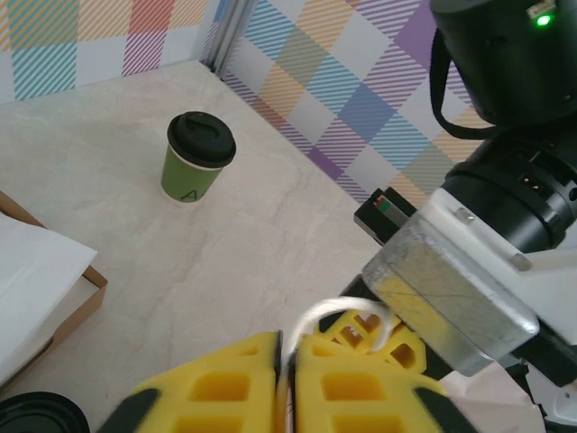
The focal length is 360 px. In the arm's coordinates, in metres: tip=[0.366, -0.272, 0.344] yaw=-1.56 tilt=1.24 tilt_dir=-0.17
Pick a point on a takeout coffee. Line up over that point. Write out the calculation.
Takeout coffee: pixel (196, 158)
Where the gripper would land: below the image
Error right in the image: about -0.013 m
Error up in the image: about 0.304 m
Image right, in the arm's axes = (cos(yaw), sin(yaw)) = (cos(-1.56), sin(-1.56)) = (0.011, -1.000)
Image up, in the arm's axes = (-sin(yaw), cos(yaw)) = (1.000, 0.011)
Move = error right * image right + error up * image up = -0.013 * (0.011, -1.000) + 0.304 * (1.000, 0.011) = (0.304, 0.016) m
Target = tip + move = (0.366, -0.272) + (0.304, 0.016) = (0.670, -0.256) m
Distance to move = sqrt(0.304^2 + 0.016^2) = 0.304 m
Lined up already (within 0.02 m)? 0.304 >= 0.02, so no
